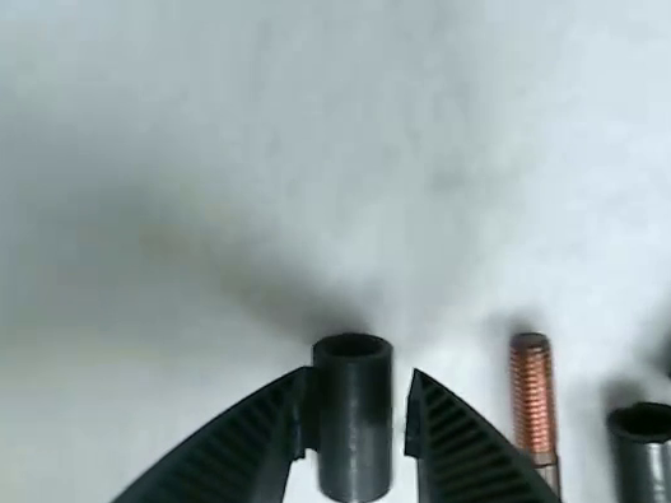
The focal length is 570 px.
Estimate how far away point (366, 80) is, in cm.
12.2
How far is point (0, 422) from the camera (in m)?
0.150
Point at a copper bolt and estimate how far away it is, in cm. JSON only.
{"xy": [532, 395], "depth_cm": 13.6}
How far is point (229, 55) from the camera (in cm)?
12.2
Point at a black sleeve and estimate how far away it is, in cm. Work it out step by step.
Location: (354, 438)
Edges: (318, 418), (391, 418)
Size in pixels = 391 - 318 = 73 px
Actual size: about 1.6 cm
Depth = focal length * actual size / size in pixels = 570 * 1.6 / 73 = 12.5 cm
